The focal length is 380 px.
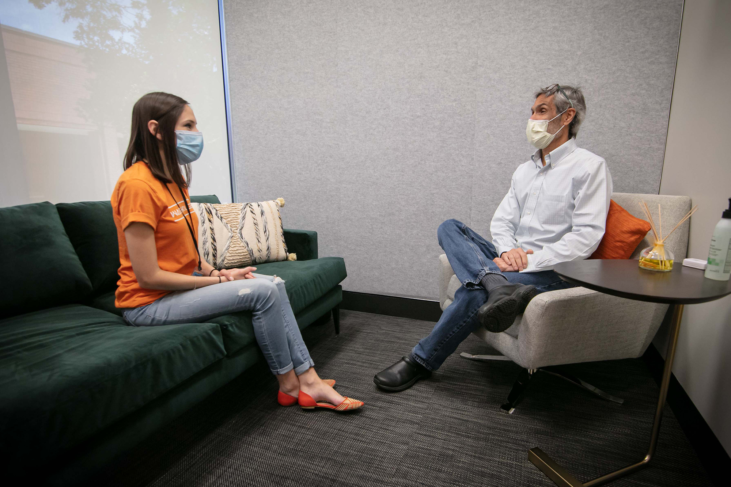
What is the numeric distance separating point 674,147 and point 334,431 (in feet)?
6.49

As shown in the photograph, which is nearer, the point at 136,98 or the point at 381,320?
the point at 136,98

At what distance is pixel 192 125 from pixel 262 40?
1547 millimetres

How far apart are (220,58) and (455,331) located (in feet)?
8.17

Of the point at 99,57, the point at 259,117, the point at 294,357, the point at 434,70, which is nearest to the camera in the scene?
the point at 294,357

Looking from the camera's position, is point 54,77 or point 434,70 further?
point 434,70

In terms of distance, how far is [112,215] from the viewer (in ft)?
5.49

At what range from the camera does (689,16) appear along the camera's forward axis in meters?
1.74

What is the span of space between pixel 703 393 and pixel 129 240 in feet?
6.53

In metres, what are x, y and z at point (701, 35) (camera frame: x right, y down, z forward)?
(1.39, -0.86, 1.57)

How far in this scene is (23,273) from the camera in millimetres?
1387

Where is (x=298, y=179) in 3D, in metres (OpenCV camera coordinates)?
(-0.47, -0.46, 2.69)

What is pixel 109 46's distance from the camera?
76.6 inches

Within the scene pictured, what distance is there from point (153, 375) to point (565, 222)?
5.48ft

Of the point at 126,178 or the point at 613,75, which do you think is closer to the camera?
the point at 126,178

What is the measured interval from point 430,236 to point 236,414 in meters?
1.50

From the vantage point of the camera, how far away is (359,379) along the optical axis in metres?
1.77

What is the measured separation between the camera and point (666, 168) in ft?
6.19

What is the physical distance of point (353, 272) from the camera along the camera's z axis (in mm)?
2686

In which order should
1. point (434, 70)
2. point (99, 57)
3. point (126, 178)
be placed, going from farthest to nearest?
point (434, 70) → point (99, 57) → point (126, 178)

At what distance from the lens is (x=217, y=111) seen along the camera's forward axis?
9.02 feet

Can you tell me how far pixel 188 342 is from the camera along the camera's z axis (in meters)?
1.21

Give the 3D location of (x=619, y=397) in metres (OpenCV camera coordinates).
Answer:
(1.08, 0.66, 1.62)
